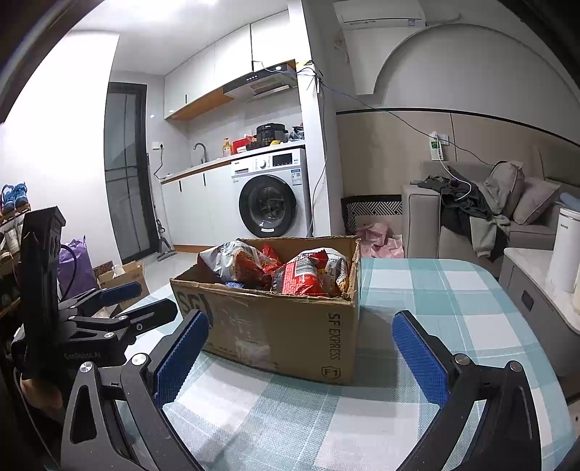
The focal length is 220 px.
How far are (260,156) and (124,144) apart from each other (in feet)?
5.18

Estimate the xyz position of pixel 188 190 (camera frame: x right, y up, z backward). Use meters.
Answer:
(-1.115, 0.607, -1.964)

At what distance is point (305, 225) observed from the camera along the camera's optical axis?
5.131 ft

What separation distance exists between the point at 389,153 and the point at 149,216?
2.47 meters

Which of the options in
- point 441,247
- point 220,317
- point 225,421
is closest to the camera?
point 225,421

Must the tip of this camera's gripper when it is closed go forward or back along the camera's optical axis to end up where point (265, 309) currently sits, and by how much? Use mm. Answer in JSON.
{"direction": "forward", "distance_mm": 44}

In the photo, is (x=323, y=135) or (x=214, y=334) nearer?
(x=214, y=334)

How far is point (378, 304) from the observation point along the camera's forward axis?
1.005 ft

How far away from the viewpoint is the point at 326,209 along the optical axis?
4.998 ft

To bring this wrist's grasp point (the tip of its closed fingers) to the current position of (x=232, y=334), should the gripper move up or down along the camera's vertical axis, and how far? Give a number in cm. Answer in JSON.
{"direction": "down", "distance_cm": 4.5}

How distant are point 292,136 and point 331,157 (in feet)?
1.07

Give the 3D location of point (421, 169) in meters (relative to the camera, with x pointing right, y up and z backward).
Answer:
(0.985, 0.663, -1.523)

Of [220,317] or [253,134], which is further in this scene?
[253,134]

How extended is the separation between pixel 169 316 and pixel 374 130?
1.96 meters

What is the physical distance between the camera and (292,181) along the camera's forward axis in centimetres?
148.1

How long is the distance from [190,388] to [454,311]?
34.9 cm

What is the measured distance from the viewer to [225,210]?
1.88 metres

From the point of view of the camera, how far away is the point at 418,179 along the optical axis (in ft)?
5.24

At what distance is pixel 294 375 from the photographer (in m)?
0.20

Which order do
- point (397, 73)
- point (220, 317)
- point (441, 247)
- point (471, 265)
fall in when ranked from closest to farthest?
point (220, 317), point (471, 265), point (441, 247), point (397, 73)

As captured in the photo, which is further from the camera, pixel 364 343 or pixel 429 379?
pixel 364 343

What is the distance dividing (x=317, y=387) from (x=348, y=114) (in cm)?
200.7

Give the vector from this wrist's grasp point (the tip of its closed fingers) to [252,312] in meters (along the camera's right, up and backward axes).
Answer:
(-0.041, -0.016, -0.051)

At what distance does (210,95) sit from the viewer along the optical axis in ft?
5.58

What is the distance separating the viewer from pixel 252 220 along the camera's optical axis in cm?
166.3

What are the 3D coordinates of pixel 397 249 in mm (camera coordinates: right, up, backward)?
(717, 13, -1526)

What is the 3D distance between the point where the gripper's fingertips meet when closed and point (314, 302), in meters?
0.03
